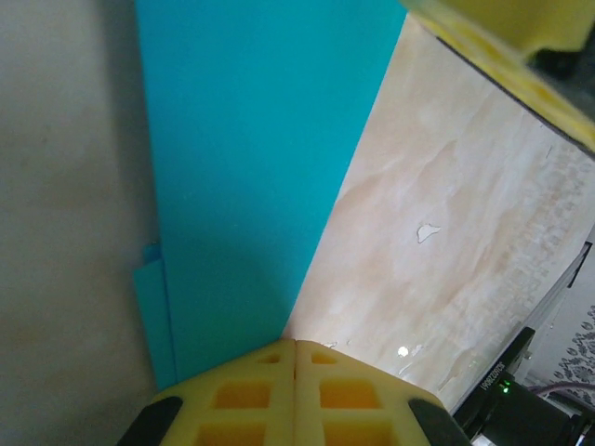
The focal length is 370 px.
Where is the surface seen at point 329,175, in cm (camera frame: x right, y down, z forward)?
(0.8, -1.0, 7.3)

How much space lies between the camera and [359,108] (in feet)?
0.231

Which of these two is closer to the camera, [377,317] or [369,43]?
[369,43]

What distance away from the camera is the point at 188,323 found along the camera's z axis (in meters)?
0.065

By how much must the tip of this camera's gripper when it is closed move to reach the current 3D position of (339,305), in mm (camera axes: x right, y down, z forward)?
(13, -12, 9)

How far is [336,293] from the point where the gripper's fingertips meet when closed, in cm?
2.0

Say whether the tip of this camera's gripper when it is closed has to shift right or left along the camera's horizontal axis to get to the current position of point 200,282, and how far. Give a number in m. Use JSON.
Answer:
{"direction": "left", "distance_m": 0.016}

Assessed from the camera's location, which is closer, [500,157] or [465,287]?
[500,157]

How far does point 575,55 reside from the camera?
0.118 ft

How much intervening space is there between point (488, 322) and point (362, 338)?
178 mm

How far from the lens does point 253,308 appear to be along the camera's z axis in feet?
0.243

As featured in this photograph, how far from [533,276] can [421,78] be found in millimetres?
284

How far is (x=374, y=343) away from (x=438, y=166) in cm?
6.5

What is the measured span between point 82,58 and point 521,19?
47mm

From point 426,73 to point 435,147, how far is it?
0.024 m

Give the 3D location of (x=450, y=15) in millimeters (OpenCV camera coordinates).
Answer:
(19, -25, 42)

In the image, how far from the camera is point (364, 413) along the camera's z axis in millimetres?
60

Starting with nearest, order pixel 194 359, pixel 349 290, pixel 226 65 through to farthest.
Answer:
pixel 226 65, pixel 194 359, pixel 349 290

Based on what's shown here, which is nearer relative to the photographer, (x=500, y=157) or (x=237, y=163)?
(x=237, y=163)

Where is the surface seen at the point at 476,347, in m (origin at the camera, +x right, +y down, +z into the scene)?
(0.134, 0.088, 0.262)

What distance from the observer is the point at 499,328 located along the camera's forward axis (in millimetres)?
293

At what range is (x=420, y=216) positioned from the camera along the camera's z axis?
4.51 inches

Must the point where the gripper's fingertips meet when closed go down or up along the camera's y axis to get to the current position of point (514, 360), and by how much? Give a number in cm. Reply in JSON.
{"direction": "down", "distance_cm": 10.9}

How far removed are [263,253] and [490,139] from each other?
0.102m

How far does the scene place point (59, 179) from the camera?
0.044m

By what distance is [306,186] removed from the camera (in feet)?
0.228

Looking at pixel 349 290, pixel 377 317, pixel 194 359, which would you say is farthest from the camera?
pixel 377 317
